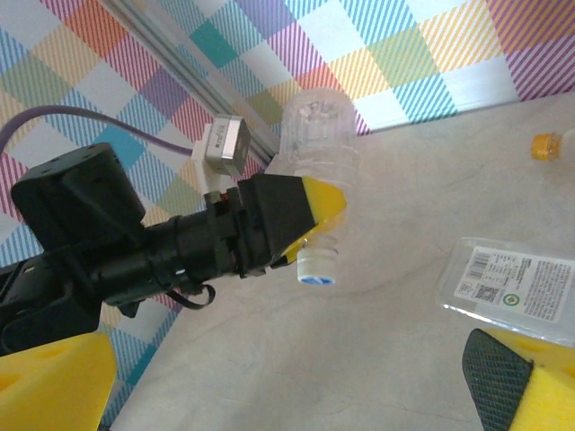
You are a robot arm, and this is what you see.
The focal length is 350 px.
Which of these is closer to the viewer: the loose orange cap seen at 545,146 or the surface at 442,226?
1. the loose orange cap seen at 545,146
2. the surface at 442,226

1

